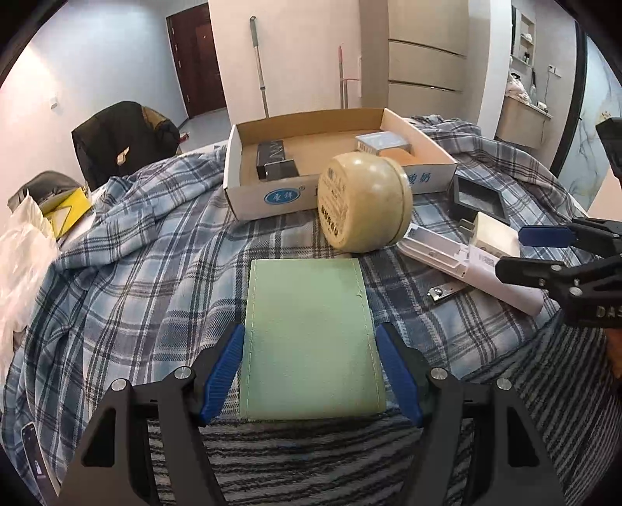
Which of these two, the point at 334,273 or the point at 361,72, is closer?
the point at 334,273

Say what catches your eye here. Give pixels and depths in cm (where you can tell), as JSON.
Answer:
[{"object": "open cardboard box", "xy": [272, 194], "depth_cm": 19.9}, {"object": "dark chair", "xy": [117, 136]}, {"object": "round cream tin", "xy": [364, 202], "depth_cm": 13.7}, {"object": "black case", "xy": [274, 157]}]

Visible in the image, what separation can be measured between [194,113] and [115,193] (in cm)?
429.9

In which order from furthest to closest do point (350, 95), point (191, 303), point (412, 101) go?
point (350, 95) → point (412, 101) → point (191, 303)

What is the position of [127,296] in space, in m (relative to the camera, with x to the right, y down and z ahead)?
(-0.169, 0.031, 0.171)

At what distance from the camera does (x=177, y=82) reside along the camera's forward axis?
8.893 ft

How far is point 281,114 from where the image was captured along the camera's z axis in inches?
55.77

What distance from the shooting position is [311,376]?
105mm

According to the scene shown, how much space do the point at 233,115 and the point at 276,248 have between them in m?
1.643

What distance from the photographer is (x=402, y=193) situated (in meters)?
0.143

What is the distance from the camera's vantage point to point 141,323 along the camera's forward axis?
156 millimetres

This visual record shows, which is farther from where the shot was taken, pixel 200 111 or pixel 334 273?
pixel 200 111

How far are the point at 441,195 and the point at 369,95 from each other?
4.759 feet

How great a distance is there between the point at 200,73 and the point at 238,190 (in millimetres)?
4349

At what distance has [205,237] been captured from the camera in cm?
21.2

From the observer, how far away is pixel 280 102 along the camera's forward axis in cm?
134.5

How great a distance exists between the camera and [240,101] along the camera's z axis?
1.301 metres

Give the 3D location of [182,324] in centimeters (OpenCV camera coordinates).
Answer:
(-9.2, 4.4, 15.0)
